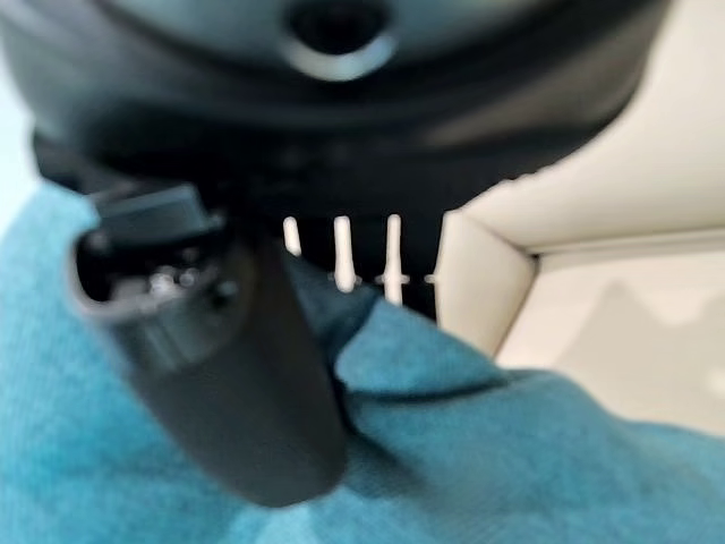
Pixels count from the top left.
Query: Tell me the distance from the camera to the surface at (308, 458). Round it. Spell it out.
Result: eight centimetres
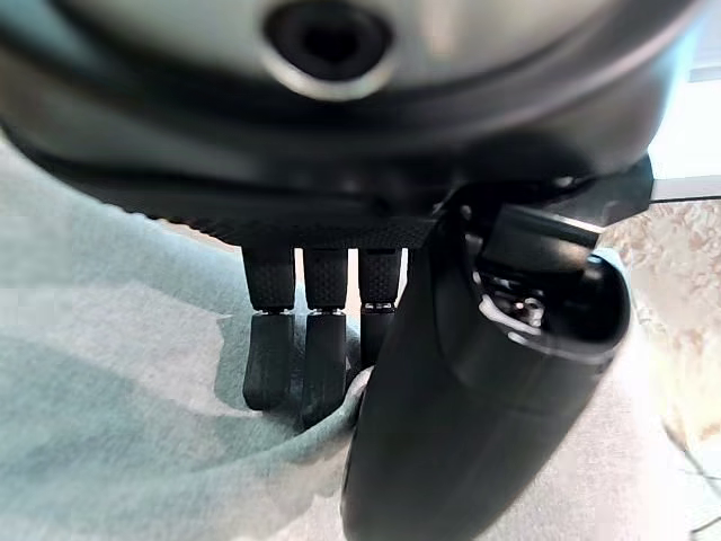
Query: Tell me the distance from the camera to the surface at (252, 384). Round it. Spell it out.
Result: twelve centimetres
